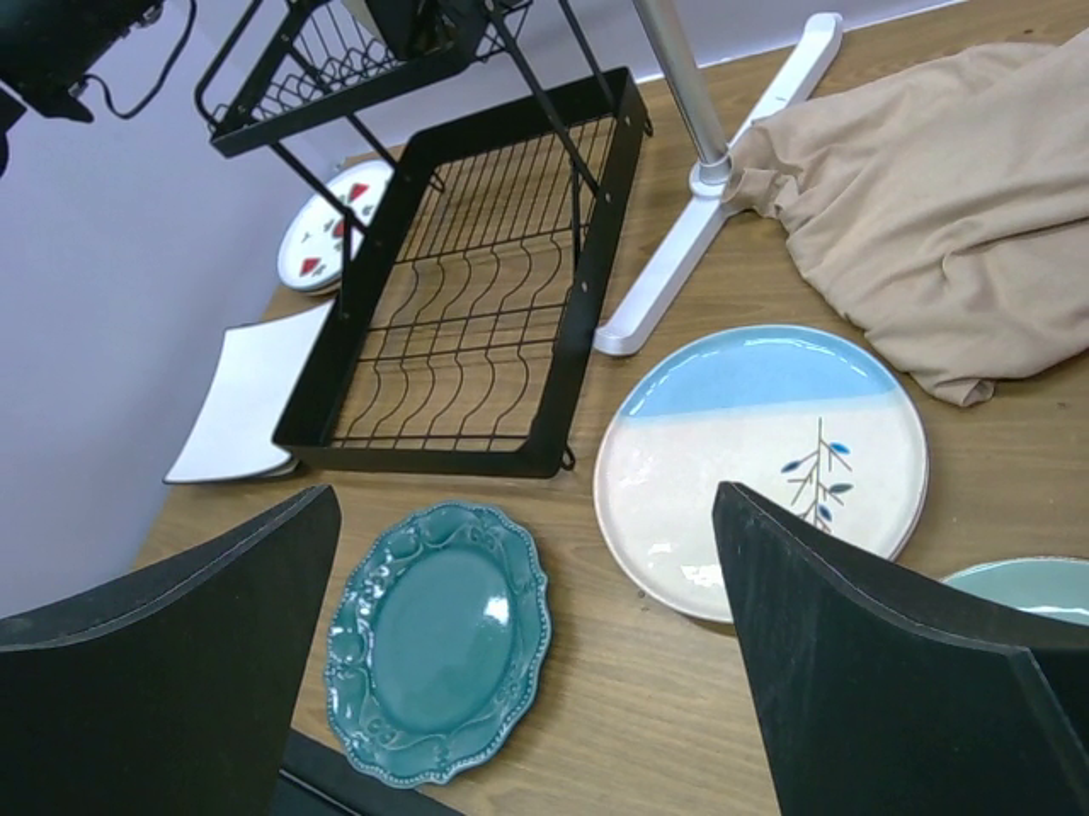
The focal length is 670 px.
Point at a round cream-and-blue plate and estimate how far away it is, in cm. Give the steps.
Pixel: (788, 412)
Edges: (599, 525), (910, 404)
Apparent size = √((910 - 599)² + (525 - 404)²) = 334 px
Real size ≈ 20.8 cm
Distance = focal length × real size / apparent size = 670 × 20.8 / 334 = 41.7 cm
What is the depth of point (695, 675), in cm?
40.5
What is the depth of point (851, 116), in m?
0.524
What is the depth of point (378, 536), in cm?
58.9
